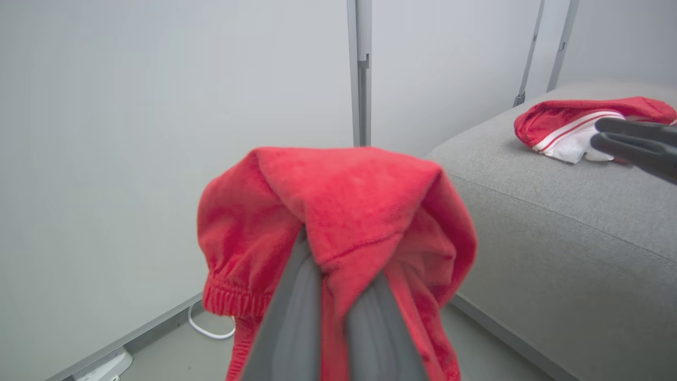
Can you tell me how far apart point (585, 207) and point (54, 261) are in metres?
0.785

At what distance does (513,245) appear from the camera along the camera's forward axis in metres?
0.364

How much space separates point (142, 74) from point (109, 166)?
0.508 ft

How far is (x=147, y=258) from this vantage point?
487mm

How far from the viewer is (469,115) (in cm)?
111.8

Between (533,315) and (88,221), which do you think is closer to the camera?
(533,315)

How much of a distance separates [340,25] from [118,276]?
26.78 inches

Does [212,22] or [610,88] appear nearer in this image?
[212,22]

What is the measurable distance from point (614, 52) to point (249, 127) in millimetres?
1481

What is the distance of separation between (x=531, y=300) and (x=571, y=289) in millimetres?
60

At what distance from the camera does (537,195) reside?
0.355m

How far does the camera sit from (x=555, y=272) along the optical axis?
0.326m

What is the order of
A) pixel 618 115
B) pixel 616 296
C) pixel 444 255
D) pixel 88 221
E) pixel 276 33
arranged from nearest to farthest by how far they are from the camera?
1. pixel 444 255
2. pixel 616 296
3. pixel 618 115
4. pixel 88 221
5. pixel 276 33

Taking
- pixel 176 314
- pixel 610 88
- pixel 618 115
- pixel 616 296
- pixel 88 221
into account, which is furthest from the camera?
pixel 610 88

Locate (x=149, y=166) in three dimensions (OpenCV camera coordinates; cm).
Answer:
(-32.5, -2.5, 43.8)

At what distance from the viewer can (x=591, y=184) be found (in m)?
0.337

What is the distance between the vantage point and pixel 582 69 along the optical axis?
112.9 cm

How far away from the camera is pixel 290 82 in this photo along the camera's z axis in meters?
0.548

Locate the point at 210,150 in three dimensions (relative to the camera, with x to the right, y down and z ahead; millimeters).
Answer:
(-244, -61, 494)

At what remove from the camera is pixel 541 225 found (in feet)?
1.109

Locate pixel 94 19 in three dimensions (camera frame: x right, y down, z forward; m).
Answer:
(-0.333, -0.222, 0.332)

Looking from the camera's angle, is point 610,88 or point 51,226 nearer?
point 51,226

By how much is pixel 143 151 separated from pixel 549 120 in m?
0.673
